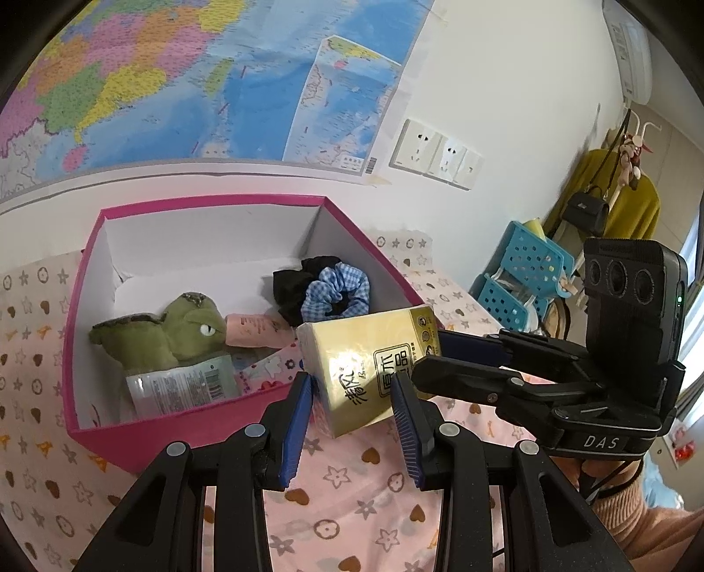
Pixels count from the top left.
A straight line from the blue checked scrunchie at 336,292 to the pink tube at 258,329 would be nine centimetres long.
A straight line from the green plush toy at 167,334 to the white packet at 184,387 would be five centimetres long.
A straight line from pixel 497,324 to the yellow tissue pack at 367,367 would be forty-four centimetres long.
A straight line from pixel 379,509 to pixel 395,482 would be three centimetres long.
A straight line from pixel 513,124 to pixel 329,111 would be forty-six centimetres long.
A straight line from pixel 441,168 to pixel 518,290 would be fifty-seven centimetres long.
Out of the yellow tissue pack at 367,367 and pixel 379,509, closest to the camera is the yellow tissue pack at 367,367.
